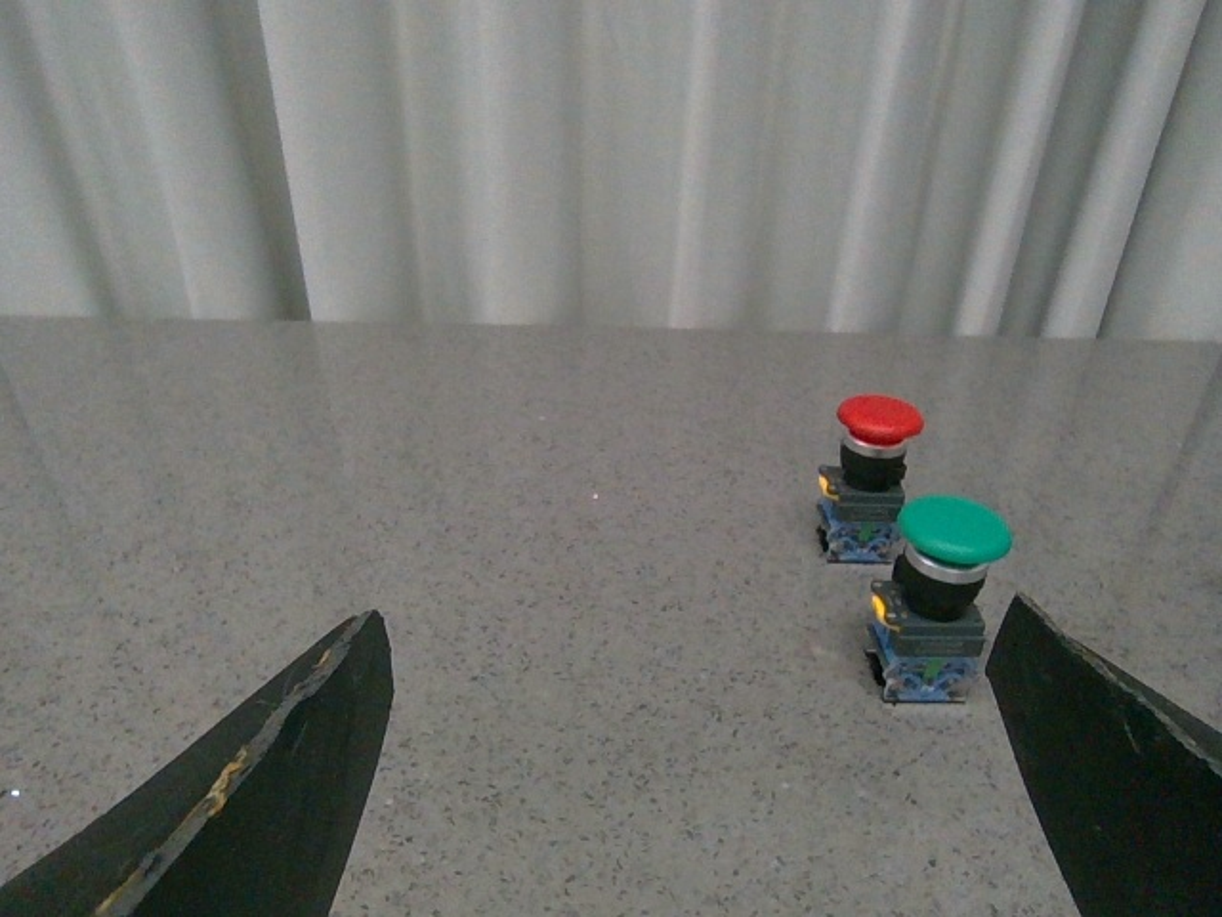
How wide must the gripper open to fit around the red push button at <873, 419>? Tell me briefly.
Something like 3.7 centimeters.
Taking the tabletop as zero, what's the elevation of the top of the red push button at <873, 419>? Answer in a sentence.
It reaches 7.6 centimeters.
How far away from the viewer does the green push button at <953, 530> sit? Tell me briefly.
Roughly 26.5 centimeters from the viewpoint.
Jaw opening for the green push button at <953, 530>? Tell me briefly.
About 3.7 centimeters.
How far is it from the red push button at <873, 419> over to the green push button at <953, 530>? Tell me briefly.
Looks like 9.0 centimeters.
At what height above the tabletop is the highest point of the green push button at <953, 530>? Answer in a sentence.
Its top is 7.7 centimeters up.
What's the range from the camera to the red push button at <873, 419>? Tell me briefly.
Close to 34.4 centimeters.
